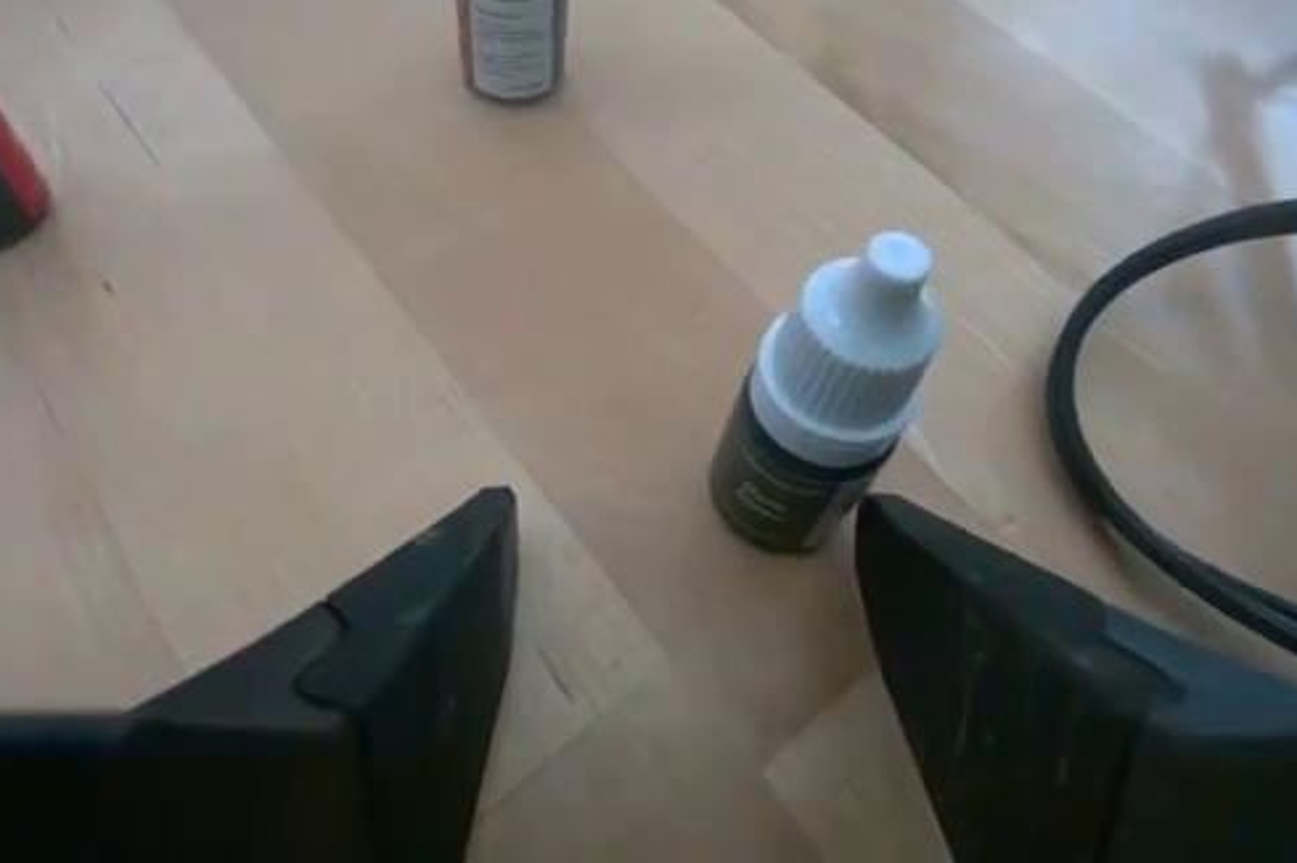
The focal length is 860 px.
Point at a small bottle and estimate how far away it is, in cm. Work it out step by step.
Pixel: (829, 401)
Opposite edges: (758, 353), (907, 428)
Apparent size = √((907 − 758)² + (428 − 353)²) = 167 px
Actual size ≈ 1.7 cm
Distance = focal length × actual size / apparent size = 860 × 1.7 / 167 = 8.8 cm
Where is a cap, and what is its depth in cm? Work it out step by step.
Pixel: (848, 348)
Opposite edges: (800, 302), (913, 393)
Apparent size = √((913 − 800)² + (393 − 302)²) = 145 px
Actual size ≈ 1.4 cm
Distance = focal length × actual size / apparent size = 860 × 1.4 / 145 = 8.3 cm
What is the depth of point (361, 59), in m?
0.15
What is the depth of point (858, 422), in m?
0.08
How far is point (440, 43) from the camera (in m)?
0.15
